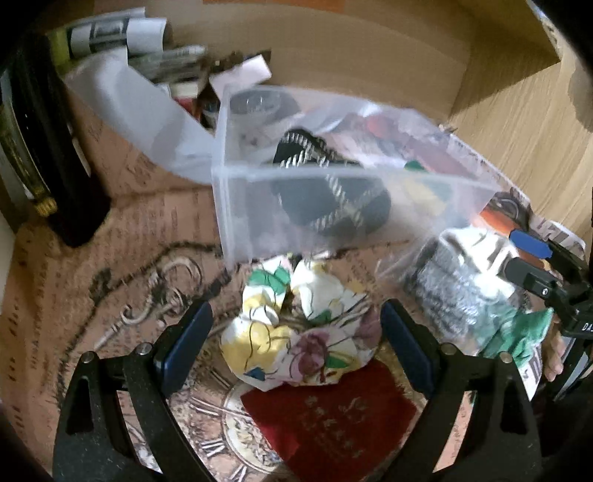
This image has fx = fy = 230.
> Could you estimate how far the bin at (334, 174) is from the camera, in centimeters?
10.3
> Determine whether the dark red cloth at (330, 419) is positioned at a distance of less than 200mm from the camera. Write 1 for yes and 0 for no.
1
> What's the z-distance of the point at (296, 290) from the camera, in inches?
4.9
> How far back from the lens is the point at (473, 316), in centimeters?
11.3
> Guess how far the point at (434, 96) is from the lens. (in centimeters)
34.7
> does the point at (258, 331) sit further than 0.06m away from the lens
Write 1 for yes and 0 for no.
1
